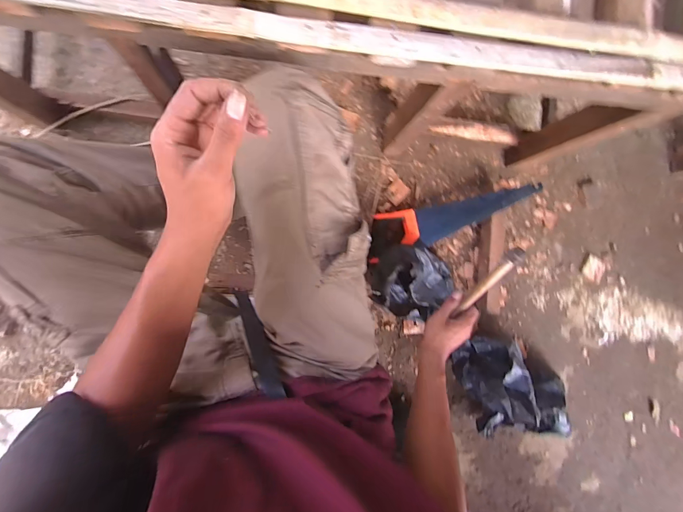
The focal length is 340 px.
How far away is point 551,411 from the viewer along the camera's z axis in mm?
760

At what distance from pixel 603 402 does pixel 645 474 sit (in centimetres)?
25.8

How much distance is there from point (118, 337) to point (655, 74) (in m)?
0.683

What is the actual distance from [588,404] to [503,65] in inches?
36.54

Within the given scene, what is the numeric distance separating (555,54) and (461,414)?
2.629 feet

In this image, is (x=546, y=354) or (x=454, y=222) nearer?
(x=454, y=222)

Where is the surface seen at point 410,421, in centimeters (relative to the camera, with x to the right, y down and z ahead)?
(11.4, 27.3, 55.9)

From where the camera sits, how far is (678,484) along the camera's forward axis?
0.952 meters

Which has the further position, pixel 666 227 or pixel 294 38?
pixel 666 227

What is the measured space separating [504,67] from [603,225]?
71.1 cm

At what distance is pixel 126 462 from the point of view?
32.2cm

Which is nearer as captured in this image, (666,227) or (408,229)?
(408,229)

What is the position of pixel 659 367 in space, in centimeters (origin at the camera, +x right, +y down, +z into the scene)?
(86.8, 30.3, 92.3)

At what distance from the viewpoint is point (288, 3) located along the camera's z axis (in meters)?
0.377

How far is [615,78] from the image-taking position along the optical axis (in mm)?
430

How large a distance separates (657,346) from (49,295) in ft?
4.403

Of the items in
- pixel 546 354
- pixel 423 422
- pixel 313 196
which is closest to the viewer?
pixel 313 196

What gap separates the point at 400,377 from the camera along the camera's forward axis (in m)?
0.855

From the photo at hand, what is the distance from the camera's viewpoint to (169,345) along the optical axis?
33.4 cm

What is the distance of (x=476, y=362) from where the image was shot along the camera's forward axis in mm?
788

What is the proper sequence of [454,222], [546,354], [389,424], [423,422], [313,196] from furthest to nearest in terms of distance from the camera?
[546,354] > [454,222] > [423,422] > [389,424] > [313,196]

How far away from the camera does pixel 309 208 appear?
1.232ft

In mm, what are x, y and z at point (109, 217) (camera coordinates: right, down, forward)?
(-305, -51, 445)
